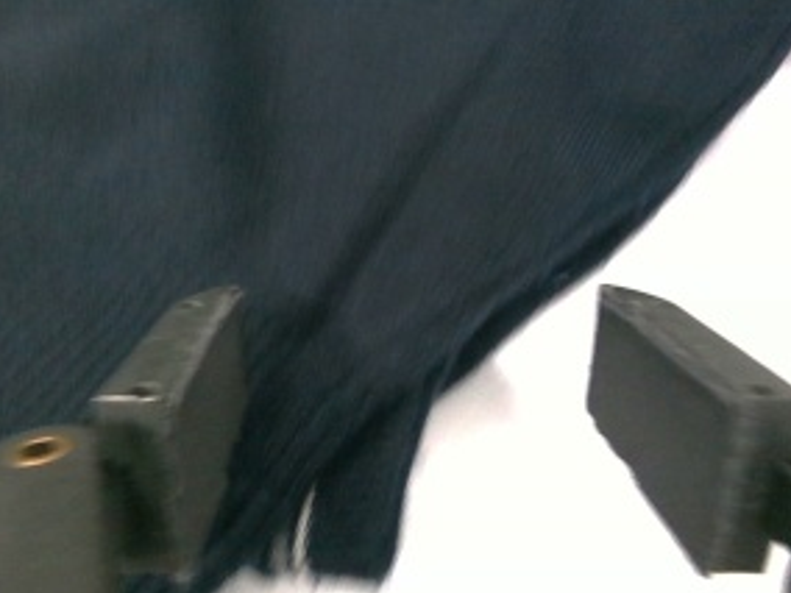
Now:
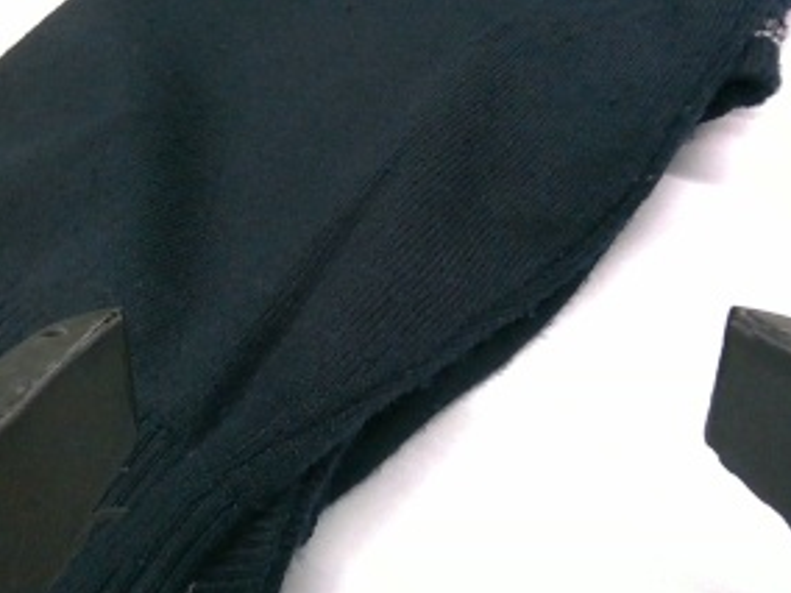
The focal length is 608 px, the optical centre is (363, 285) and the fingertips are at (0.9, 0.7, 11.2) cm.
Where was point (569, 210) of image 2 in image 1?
[688, 90]
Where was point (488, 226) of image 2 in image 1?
[605, 108]
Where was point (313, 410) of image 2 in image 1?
[437, 302]
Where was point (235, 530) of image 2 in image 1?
[368, 425]
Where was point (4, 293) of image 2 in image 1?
[59, 182]
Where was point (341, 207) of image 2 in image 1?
[440, 88]
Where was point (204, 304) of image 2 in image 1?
[293, 194]
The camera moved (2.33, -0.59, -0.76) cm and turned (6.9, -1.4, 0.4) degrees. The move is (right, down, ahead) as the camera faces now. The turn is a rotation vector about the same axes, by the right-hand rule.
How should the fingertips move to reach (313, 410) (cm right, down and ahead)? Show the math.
In image 1: (437, 302)
Lens distortion: small
Corrected for the turn = (437, 302) rotated by (-6.9, 1.4, -0.4) degrees = (453, 375)
Parallax in x = 453 - 313 = 140 px
Pixels from centre = 453 - 363 = 90 px
Depth = (focal length × move right - pixels from centre × move ahead) / parallax = (608 × 2.33 - 90 × (-0.76)) / 140 = (1416.64 - (-68.4)) / 140 = 1485.04 / 140 = 10.6 cm
Right of the camera = (x - centre x) × depth / focal length = (313 - 363) × 10.6 / 608 = -0.9 cm
Down from the camera = (y - centre y) × depth / focal length = (410 - 285) × 10.6 / 608 = 2.2 cm
From the fingertips = (right, down, depth) - fingertips = (-0.9, 2.2, 10.6) - (0.9, 0.7, 11.2) = (-1.8, 1.5, -0.6) cm
If I closed now, would that point be between the fingertips? maybe
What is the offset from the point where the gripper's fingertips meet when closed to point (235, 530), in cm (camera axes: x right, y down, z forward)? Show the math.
In image 1: (368, 425)
Lens distortion: small
Corrected for the turn = (368, 425) rotated by (-6.9, 1.4, -0.4) degrees = (385, 505)
Parallax in x = 385 - 235 = 150 px
Pixels from centre = 385 - 363 = 22 px
Depth = (focal length × move right - pixels from centre × move ahead) / parallax = (608 × 2.33 - 22 × (-0.76)) / 150 = (1416.64 - (-16.72)) / 150 = 1433.36 / 150 = 9.6 cm
Right of the camera = (x - centre x) × depth / focal length = (235 - 363) × 9.6 / 608 = -2.0 cm
Down from the camera = (y - centre y) × depth / focal length = (530 - 285) × 9.6 / 608 = 3.9 cm
From the fingertips = (right, down, depth) - fingertips = (-2.0, 3.9, 9.6) - (0.9, 0.7, 11.2) = (-2.9, 3.2, -1.6) cm
If I closed now, would that point be between the fingertips? no
